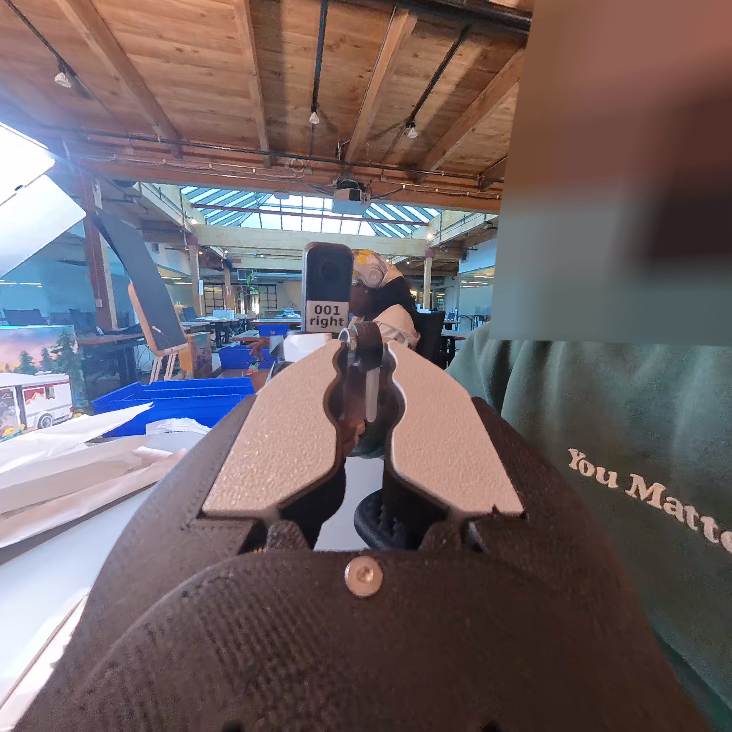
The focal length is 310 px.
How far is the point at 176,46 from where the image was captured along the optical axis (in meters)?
2.967

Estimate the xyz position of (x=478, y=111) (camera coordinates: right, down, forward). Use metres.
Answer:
(1.303, -2.944, 3.553)

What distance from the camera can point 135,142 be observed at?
4.211 meters

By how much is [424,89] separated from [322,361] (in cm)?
464.6

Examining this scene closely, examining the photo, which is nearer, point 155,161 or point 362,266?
point 362,266

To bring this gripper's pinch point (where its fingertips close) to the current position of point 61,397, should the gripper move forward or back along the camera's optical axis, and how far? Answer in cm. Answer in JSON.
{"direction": "forward", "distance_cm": 38.0}

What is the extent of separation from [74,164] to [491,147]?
5.781 meters

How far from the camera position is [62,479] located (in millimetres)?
393

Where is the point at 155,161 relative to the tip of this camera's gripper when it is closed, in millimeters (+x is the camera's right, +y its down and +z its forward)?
(-2997, -2906, 4225)

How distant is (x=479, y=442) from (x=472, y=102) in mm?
4935

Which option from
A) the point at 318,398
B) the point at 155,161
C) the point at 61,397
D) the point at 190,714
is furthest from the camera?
the point at 155,161

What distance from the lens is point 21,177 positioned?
447 millimetres

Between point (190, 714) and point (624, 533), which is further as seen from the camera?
point (624, 533)

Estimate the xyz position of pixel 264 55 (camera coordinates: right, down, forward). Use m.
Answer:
(-1.008, -3.097, 3.059)

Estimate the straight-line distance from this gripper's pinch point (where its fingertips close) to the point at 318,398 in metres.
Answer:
0.056

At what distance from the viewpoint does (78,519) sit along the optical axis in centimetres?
37.2

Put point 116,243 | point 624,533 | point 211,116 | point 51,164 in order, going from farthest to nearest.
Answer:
point 211,116 > point 116,243 > point 51,164 > point 624,533

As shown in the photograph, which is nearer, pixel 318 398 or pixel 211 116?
pixel 318 398

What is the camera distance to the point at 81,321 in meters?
3.905

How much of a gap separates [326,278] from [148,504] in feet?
0.772

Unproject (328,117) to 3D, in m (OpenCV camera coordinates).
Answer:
(-0.487, -3.251, 4.026)

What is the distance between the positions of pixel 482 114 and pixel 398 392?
4.616 meters

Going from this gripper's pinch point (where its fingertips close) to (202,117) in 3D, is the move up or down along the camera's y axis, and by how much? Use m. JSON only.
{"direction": "up", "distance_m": 3.247}

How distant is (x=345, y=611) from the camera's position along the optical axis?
46 millimetres

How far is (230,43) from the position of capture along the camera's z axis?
9.592ft

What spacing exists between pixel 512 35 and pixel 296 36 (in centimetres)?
195.6

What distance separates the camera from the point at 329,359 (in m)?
0.113
